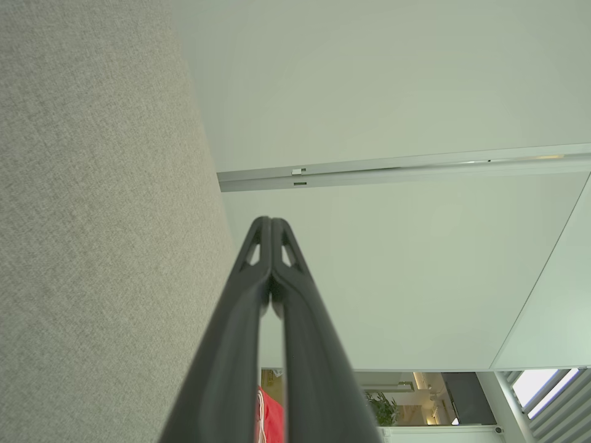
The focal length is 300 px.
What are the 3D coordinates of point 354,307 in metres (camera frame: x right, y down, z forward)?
(0.204, 0.300, 1.080)

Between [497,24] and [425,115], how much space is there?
0.21m

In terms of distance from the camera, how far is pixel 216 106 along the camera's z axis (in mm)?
670

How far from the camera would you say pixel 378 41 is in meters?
0.60

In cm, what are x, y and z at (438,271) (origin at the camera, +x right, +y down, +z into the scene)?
(43.6, 15.3, 97.3)

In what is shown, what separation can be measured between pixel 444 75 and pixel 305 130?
308mm

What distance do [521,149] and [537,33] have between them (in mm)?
252

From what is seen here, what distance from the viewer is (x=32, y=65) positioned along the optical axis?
4.66 inches

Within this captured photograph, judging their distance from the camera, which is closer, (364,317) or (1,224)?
(1,224)

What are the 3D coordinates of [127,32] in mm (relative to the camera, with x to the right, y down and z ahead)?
(-114, -130, 186)

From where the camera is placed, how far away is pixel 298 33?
58.9cm

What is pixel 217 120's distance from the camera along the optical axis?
2.261 ft

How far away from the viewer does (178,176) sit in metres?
0.26

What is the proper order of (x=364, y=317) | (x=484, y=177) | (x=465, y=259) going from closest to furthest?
(x=484, y=177)
(x=465, y=259)
(x=364, y=317)

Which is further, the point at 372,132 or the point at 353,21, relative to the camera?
the point at 372,132

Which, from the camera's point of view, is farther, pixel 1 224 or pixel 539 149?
pixel 539 149

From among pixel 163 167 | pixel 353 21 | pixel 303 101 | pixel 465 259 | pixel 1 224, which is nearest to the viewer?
pixel 1 224

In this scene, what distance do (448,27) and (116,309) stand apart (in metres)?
0.73

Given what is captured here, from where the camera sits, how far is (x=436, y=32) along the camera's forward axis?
598mm

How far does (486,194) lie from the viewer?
2.701 feet

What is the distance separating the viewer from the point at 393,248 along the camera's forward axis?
0.92 meters

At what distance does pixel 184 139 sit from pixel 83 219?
5.70 inches

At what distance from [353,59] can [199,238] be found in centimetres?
52.2
